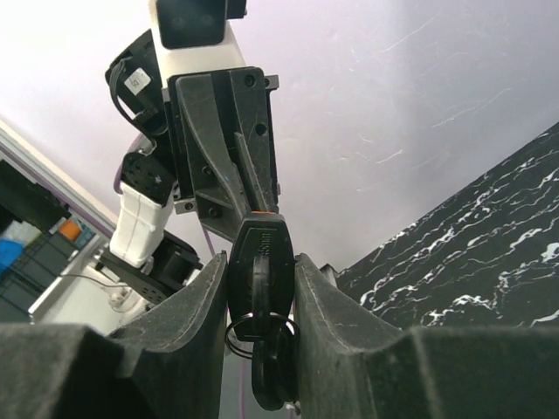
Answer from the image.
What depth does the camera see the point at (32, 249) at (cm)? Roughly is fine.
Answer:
266 cm.
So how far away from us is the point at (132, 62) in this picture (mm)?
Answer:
299 mm.
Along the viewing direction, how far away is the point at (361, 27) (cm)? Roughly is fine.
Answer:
70 cm.
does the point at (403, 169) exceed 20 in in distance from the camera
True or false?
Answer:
True.
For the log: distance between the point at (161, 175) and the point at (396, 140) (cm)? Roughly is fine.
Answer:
58 cm.
